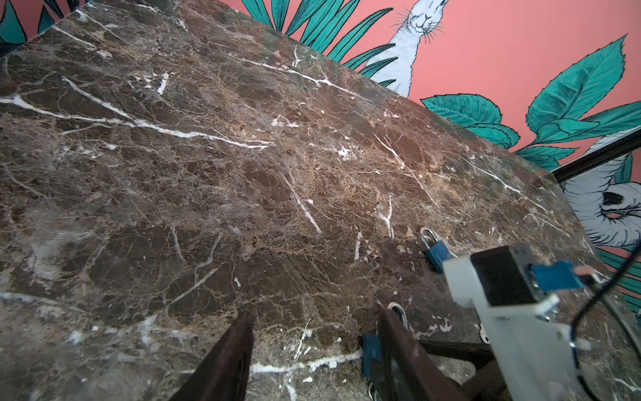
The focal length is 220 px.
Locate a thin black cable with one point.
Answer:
(572, 333)

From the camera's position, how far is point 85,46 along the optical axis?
27.5 centimetres

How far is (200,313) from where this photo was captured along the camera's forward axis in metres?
0.197

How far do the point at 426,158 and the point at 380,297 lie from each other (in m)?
0.297

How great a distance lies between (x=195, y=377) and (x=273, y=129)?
30.3cm

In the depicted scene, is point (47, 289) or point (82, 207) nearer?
point (47, 289)

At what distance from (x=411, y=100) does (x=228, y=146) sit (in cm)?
45.8

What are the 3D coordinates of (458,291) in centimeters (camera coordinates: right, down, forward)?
(9.8, 6.2, 15.3)

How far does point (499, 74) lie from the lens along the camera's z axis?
1.719 feet

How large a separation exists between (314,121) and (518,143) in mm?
671

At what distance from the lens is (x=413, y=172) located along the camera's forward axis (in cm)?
41.4

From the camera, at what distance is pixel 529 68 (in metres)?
0.510

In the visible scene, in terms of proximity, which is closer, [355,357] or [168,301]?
[168,301]

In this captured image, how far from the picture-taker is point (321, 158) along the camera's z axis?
34.0cm

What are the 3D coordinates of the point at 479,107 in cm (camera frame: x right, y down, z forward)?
(43.6, -21.0, 59.0)

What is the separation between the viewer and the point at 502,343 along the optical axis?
128mm

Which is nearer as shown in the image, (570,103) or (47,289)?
(47,289)

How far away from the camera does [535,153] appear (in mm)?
681
